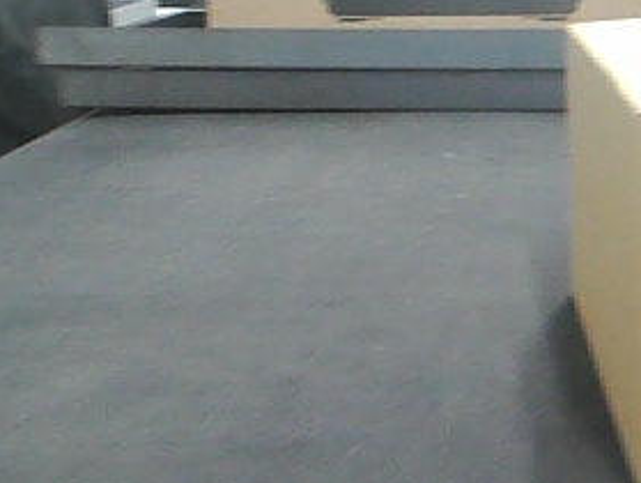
which nearer the point at (97,146) vs the point at (398,263): The point at (398,263).
distance to the point at (412,47) minus distance to the point at (538,458): 590 millimetres.
the point at (508,169) camera range: 851 millimetres.
